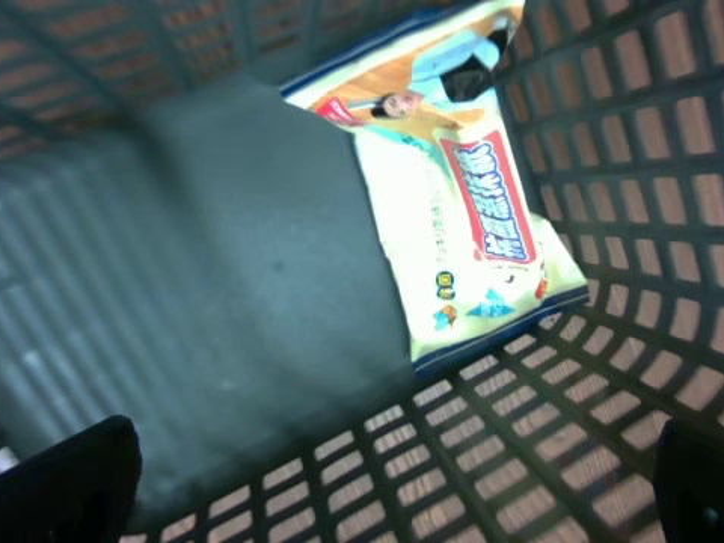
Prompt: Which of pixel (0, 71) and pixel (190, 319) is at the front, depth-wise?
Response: Pixel (0, 71)

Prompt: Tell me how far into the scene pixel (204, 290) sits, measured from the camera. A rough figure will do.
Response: 310 mm

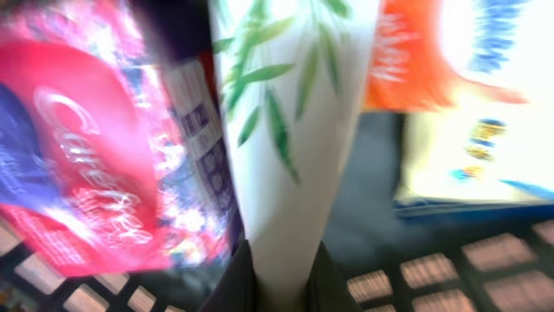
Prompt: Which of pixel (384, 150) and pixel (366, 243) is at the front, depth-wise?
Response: Pixel (384, 150)

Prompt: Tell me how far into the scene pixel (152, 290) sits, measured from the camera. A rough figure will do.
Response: 218 mm

